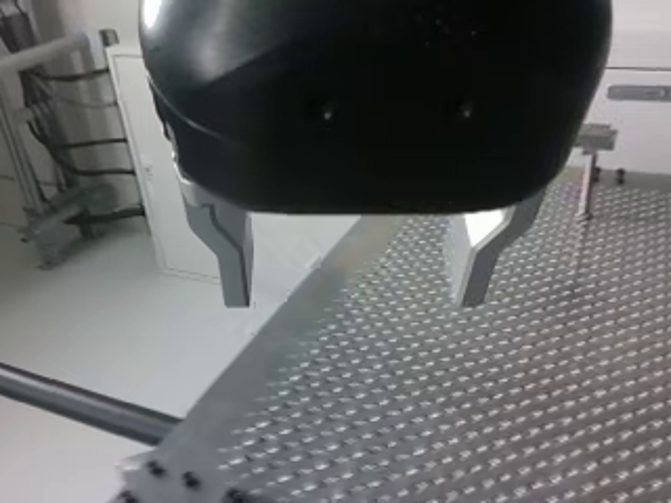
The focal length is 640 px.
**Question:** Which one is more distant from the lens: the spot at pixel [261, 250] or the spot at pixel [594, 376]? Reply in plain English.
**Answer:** Checking the spot at pixel [261, 250] against the spot at pixel [594, 376], the farther from the camera turns out to be the spot at pixel [261, 250].

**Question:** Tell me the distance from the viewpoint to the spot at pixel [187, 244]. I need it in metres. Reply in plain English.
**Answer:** From the look of it, the spot at pixel [187, 244] is 2.01 meters from the camera.

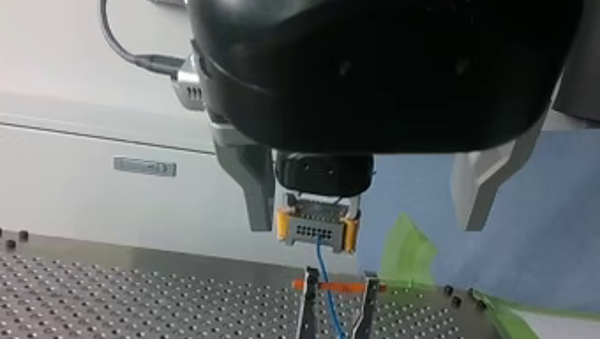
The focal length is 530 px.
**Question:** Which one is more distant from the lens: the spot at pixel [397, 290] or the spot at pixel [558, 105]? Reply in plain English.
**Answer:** Checking the spot at pixel [397, 290] against the spot at pixel [558, 105], the farther from the camera turns out to be the spot at pixel [558, 105].

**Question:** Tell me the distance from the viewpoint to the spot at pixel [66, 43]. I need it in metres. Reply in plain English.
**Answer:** From the look of it, the spot at pixel [66, 43] is 1.26 meters from the camera.

